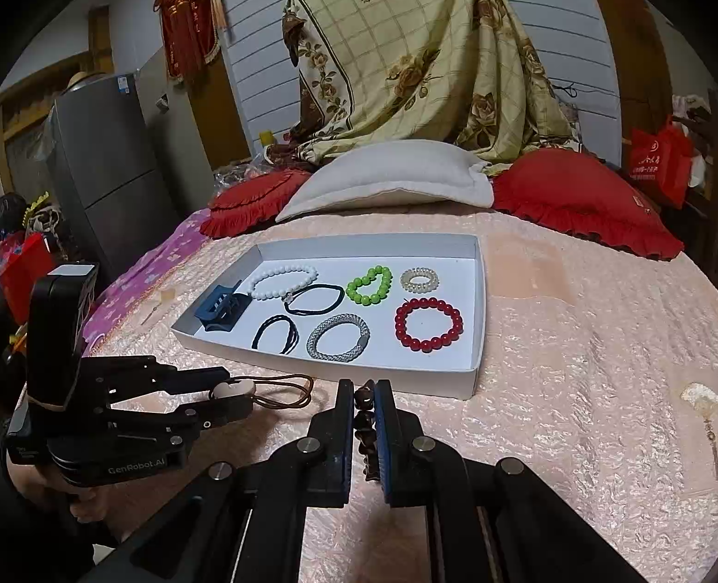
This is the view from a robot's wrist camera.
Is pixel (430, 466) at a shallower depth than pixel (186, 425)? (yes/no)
yes
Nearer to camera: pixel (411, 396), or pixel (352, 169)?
pixel (411, 396)
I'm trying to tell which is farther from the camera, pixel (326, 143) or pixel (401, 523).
pixel (326, 143)
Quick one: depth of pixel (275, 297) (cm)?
35.1 cm
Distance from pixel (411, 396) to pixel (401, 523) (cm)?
9.6 cm
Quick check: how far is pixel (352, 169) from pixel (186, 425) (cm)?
50.9 cm
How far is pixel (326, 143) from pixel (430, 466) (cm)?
107.0 cm
